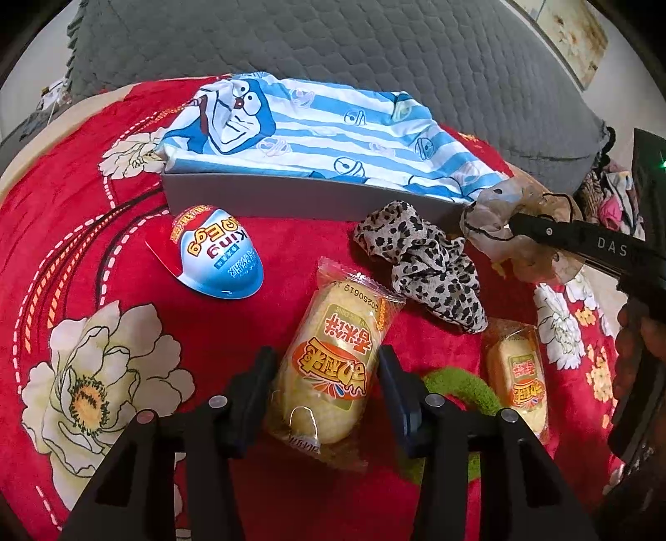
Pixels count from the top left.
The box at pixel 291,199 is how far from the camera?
17.4 centimeters
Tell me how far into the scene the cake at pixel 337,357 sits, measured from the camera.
10.1 centimeters
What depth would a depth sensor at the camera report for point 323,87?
28.7 centimeters
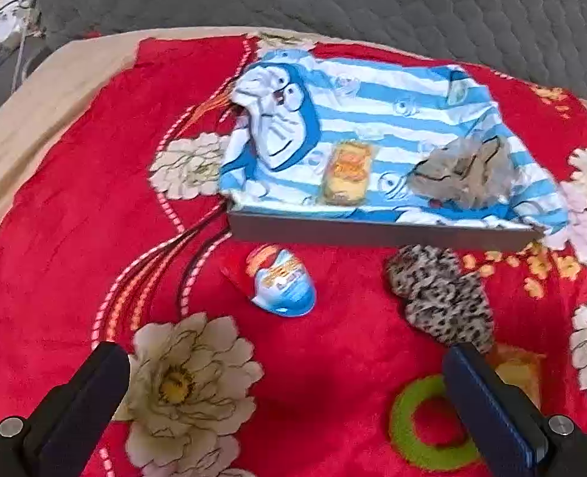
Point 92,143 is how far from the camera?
37.5 centimeters
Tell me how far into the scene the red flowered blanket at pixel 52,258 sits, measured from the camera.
29.2 centimeters
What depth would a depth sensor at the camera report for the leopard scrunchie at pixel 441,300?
27.2 centimeters
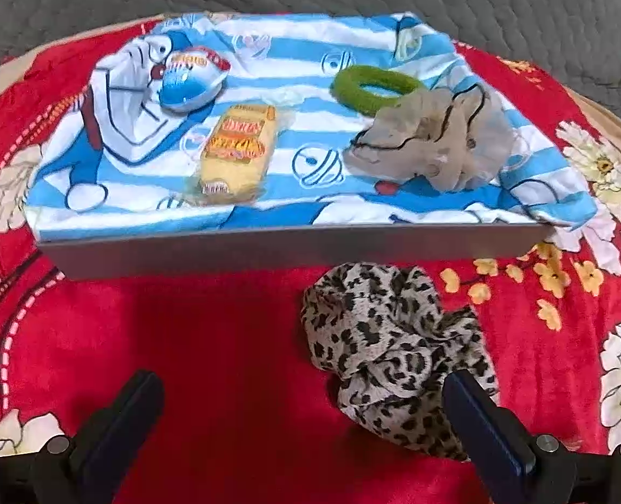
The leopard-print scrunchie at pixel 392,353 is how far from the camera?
11.5 centimeters
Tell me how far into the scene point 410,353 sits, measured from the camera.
11.7 centimeters
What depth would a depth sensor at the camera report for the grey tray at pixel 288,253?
16.3 centimeters
